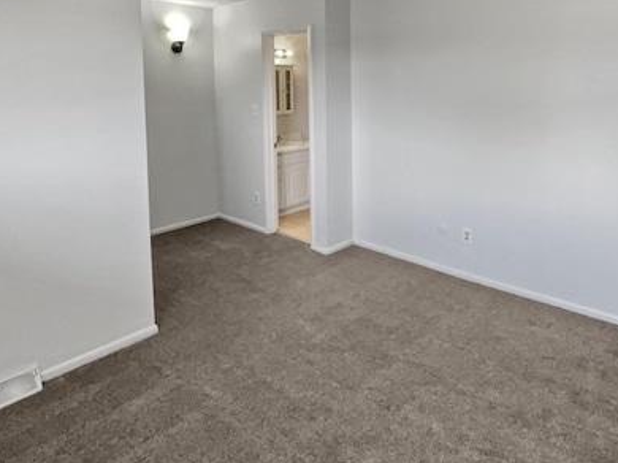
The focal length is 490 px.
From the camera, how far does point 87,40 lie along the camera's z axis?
100 inches

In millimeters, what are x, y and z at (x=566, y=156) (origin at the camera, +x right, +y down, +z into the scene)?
(1697, -501, 3149)

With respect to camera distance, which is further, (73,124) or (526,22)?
(526,22)

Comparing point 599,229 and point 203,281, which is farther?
point 203,281

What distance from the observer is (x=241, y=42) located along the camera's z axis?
16.0 ft

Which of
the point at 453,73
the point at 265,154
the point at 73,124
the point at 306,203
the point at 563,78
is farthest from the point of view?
the point at 306,203

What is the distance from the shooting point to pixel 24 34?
7.68 ft

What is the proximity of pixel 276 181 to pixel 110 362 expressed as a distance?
106 inches

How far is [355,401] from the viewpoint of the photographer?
2.48m

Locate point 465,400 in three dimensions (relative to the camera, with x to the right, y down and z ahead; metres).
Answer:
(0.77, 0.81, 2.46)

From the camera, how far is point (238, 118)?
5177 millimetres

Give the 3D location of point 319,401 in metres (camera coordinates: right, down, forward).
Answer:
(0.05, 0.82, 2.49)

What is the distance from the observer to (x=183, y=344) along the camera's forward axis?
3.05 m

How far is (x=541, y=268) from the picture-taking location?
11.3ft

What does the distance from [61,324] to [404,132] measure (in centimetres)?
283

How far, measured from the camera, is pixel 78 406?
8.21 ft

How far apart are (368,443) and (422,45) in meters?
2.91

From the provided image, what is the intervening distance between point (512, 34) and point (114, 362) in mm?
3259

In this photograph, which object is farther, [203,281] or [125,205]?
[203,281]

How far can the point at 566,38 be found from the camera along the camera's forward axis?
298 cm

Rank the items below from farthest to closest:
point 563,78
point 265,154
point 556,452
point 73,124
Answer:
point 265,154 → point 563,78 → point 73,124 → point 556,452

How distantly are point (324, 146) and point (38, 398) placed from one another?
8.97ft

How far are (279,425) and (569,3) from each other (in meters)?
2.96
